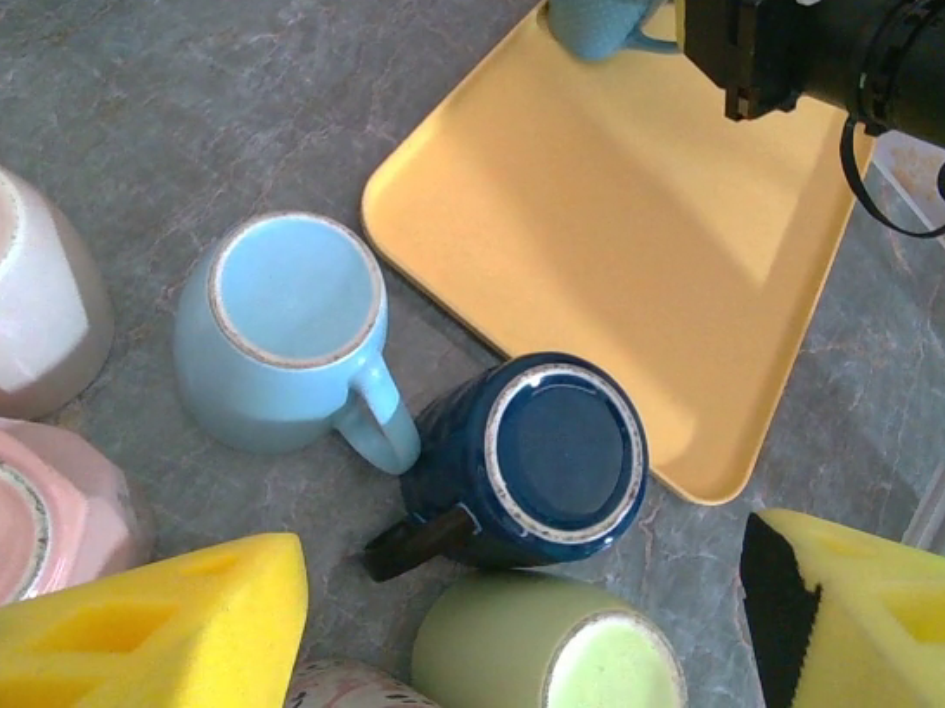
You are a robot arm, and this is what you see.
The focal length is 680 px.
Could the gripper sweep through the whole right half of the photo and hit the pink mug seen at (57,521)?
=> No
Camera's view: is leftward or rightward the way to push the light blue mug seen at (281,322) so it ends up touching the pink mug seen at (57,521)?
=> Leftward
A scan reads the image's pixels row by row starting from the bottom. Which does it reach first, the light blue mug seen at (281,322) or the dark blue mug seen at (530,473)?
=> The dark blue mug
The light blue mug seen at (281,322) should sit in the middle of the final image. Trimming is not allowed, only adding canvas: which side, right or left?
=> Left
When the wrist drifts right in the image from above the dark blue mug seen at (530,473), is it going away from or toward the white mug seen at (38,302)?
=> Away from
